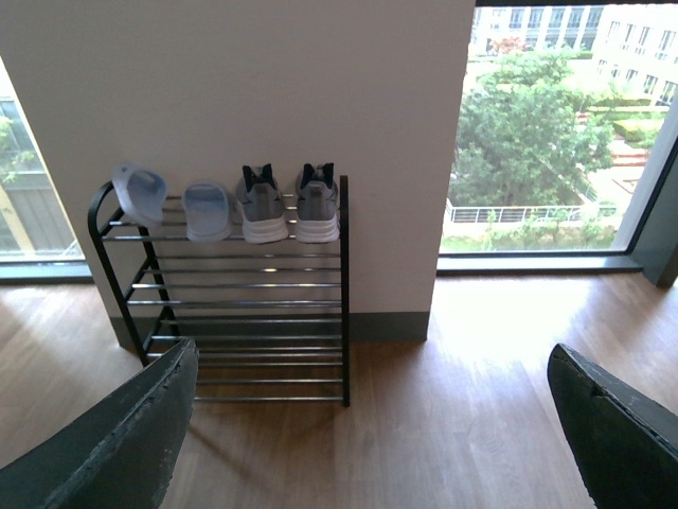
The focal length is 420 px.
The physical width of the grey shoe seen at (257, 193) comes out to 0.086 m.
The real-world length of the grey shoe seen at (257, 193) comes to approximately 0.148 m.
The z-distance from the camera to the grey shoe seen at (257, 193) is 0.824 m.
